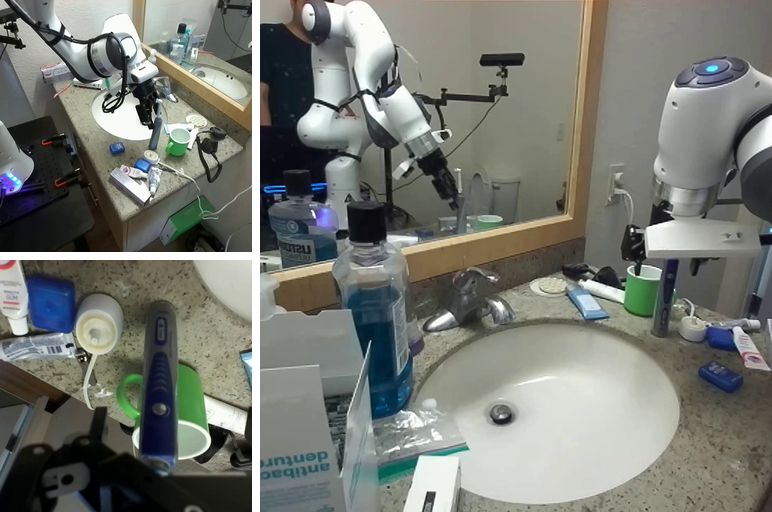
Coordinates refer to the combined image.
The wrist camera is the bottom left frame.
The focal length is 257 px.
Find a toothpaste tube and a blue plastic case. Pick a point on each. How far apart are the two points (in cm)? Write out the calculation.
Toothpaste tube: pixel (9, 291), depth ≈ 23.6 cm
Blue plastic case: pixel (50, 305), depth ≈ 23.6 cm
Gap in the image plane ≈ 4.0 cm
Depth gap = 23.6 − 23.6 = 0.0 cm
Straight-line distance = √(gap in the image plane² + depth gap²) = √(4.0² + 0.0²) = 4.0 cm
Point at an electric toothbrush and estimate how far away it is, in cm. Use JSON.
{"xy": [160, 375], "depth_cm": 18.0}
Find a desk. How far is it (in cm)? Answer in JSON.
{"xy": [209, 330], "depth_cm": 25.8}
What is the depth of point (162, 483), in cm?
8.2
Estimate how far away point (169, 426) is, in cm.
15.8
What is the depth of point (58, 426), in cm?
170.3
